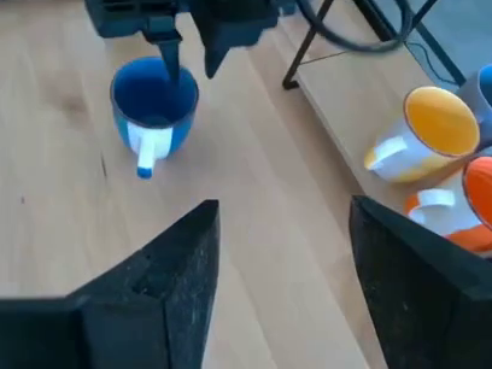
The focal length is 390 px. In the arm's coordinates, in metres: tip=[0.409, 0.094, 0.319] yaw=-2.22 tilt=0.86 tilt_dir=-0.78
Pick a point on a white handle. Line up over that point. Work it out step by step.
White handle: at (391, 146)
Where the gripper would land: (208, 323)
Offset right in the picture ≈ 0.169 m
Offset up in the picture ≈ 0.157 m
Picture right, in the arm's axes = (cos(yaw), sin(yaw)) = (cos(-2.22), sin(-2.22)) = (-0.605, -0.797)
Picture up, in the arm's axes = (-sin(yaw), cos(yaw)) = (0.797, -0.605)
Move = offset right · picture right + offset up · picture up = 0.169 · (-0.605, -0.797) + 0.157 · (0.797, -0.605) = (0.023, -0.230) m
Goal = tip + move = (0.409, 0.094) + (0.023, -0.230) = (0.432, -0.136) m
Length of the move = √(0.023² + (-0.230)²) = 0.231 m
Lined up to begin with (within 0.02 m)? 0.231 ≥ 0.02, so no
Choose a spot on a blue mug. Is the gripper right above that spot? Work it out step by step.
Blue mug: at (153, 103)
Where the gripper would land: (208, 323)
Offset right in the picture ≈ -0.074 m
Offset up in the picture ≈ 0.209 m
Picture right, in the arm's axes = (cos(yaw), sin(yaw)) = (cos(-2.22), sin(-2.22)) = (-0.605, -0.797)
Picture up, in the arm's axes = (-sin(yaw), cos(yaw)) = (0.797, -0.605)
Move = offset right · picture right + offset up · picture up = -0.074 · (-0.605, -0.797) + 0.209 · (0.797, -0.605) = (0.211, -0.067) m
Goal = tip + move = (0.409, 0.094) + (0.211, -0.067) = (0.620, 0.027) m
Length of the move = √(0.211² + (-0.067)²) = 0.221 m
Lined up (within 0.02 m)? 0.221 ≥ 0.02, so no
